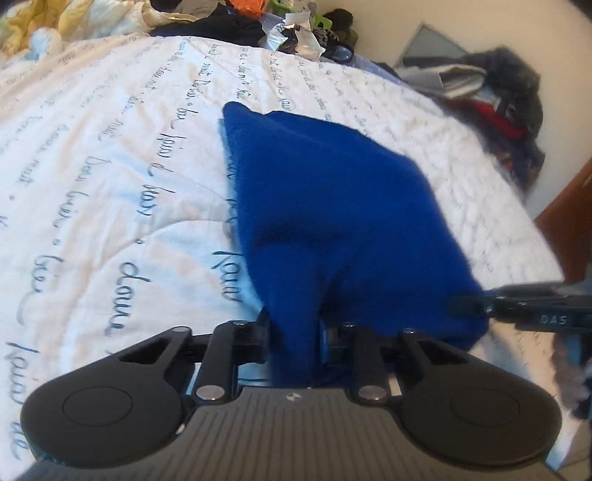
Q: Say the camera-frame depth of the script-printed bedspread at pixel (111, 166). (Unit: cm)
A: 18.5 centimeters
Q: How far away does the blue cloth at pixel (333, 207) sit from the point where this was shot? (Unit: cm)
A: 19.7 centimeters
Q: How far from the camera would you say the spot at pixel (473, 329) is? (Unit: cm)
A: 17.1 centimeters
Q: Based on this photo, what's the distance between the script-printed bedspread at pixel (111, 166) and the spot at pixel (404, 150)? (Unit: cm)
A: 40.5 centimeters
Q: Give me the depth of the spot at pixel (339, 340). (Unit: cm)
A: 8.8 centimeters
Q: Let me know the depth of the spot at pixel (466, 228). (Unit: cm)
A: 32.8 centimeters
